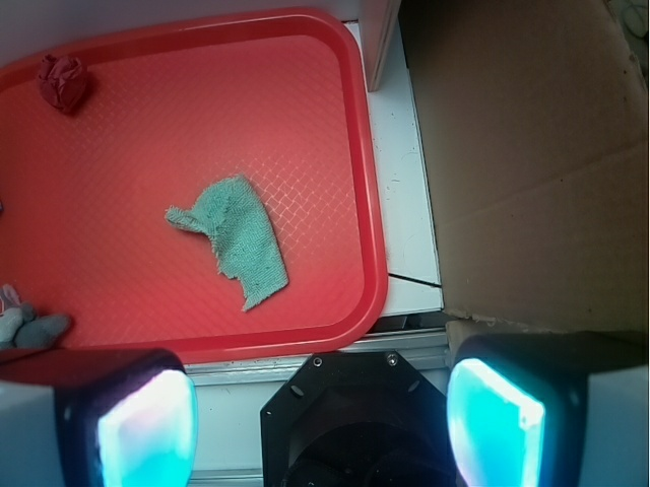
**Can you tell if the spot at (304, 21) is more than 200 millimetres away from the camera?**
yes

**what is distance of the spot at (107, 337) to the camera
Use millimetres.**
It's about 325 millimetres away.

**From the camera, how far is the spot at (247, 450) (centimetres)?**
32.1 centimetres from the camera.

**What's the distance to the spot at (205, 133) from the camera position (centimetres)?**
Roughly 34.0 centimetres from the viewpoint.

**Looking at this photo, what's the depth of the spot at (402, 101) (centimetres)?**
Roughly 34.1 centimetres from the viewpoint.

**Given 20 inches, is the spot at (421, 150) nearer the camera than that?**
yes

